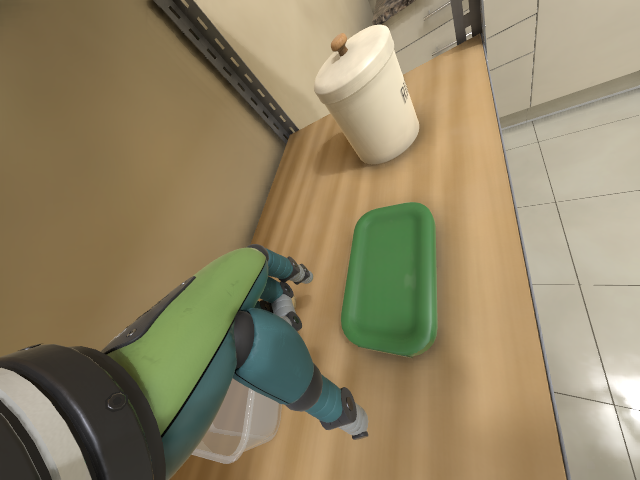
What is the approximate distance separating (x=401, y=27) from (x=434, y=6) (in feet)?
0.435

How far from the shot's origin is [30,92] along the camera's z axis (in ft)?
0.924

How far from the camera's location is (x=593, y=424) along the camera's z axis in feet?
2.413

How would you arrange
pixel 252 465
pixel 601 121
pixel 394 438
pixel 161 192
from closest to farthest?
pixel 394 438 → pixel 252 465 → pixel 161 192 → pixel 601 121

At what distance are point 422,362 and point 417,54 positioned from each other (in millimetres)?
1370

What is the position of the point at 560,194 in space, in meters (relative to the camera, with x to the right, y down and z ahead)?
(1.133, -0.214, 1.063)

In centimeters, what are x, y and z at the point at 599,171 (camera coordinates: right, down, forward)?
(126.1, -30.9, 101.8)

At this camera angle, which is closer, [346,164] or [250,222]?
[346,164]

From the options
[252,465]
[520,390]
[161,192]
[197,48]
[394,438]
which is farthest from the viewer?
[197,48]

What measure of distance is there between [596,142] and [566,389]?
3.679ft

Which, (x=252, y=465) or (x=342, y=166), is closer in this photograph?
(x=252, y=465)

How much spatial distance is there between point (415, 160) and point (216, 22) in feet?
1.817

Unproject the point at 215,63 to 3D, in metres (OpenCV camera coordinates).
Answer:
(-0.220, -0.371, 0.475)

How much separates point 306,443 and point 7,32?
0.593 metres

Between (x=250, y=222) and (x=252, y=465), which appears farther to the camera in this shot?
(x=250, y=222)

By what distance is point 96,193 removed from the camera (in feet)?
1.049

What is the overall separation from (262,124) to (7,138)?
1.398 ft

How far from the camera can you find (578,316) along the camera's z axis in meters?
0.859

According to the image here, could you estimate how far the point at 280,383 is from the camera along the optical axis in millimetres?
94

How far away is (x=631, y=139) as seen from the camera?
1.004 metres

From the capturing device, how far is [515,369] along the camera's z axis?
0.581 ft

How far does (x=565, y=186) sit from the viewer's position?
1.066m

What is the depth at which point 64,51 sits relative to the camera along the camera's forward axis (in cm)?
30.9
